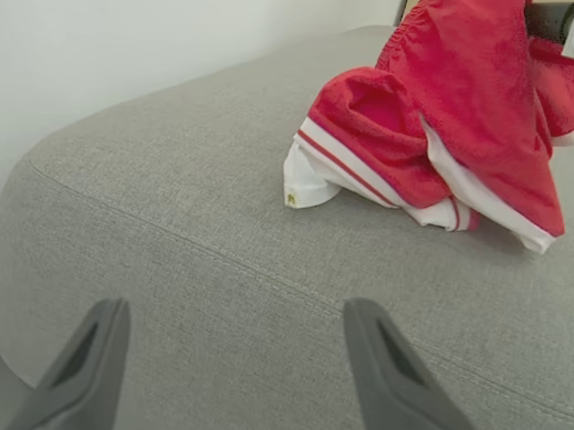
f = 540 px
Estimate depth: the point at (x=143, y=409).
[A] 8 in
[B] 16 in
B
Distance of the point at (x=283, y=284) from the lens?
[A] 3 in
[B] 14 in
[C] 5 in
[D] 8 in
B
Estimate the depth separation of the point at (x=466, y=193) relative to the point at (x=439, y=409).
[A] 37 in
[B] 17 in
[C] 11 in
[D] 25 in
C
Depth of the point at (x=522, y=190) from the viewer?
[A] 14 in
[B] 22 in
A
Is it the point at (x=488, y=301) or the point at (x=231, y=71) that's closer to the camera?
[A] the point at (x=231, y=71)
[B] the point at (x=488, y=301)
B
